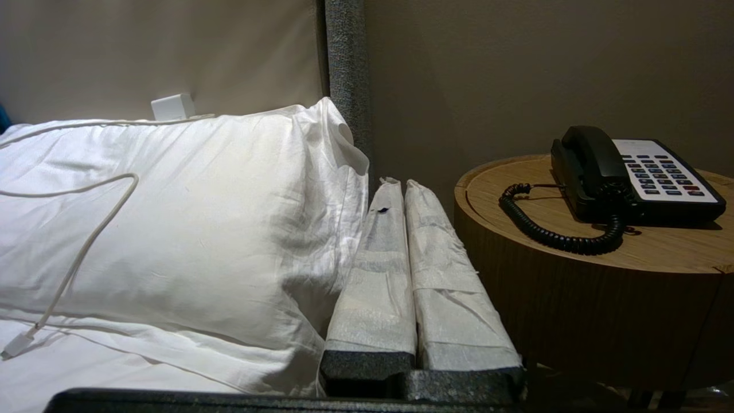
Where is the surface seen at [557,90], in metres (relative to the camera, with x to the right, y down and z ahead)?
(0.375, -0.247, 0.733)

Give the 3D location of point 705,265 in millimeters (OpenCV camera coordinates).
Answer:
(316, 47, 345)

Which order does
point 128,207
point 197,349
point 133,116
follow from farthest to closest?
point 133,116 > point 128,207 > point 197,349

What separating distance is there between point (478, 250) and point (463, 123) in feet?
1.301

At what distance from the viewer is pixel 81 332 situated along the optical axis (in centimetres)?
33.3

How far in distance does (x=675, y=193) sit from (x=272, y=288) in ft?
1.500

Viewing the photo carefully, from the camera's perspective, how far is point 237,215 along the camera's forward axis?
0.370 metres

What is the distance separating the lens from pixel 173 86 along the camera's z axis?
0.619 metres

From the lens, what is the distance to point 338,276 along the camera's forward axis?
0.417 meters

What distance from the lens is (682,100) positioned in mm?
718

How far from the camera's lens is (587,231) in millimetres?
427

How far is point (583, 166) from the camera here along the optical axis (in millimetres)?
482

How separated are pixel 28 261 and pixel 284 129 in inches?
12.46

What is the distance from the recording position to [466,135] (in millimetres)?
786

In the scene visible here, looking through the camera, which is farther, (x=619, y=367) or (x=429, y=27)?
(x=429, y=27)

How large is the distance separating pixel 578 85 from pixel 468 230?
0.467 m

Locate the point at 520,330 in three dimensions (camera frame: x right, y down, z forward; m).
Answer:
(0.179, 0.136, 0.435)

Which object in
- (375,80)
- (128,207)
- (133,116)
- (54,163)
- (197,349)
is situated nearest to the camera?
(197,349)

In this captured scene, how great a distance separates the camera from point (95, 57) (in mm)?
617

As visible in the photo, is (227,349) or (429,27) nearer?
(227,349)

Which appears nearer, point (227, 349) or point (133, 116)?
point (227, 349)

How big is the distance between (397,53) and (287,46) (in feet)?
0.788

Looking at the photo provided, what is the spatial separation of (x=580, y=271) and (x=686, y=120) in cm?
61.1
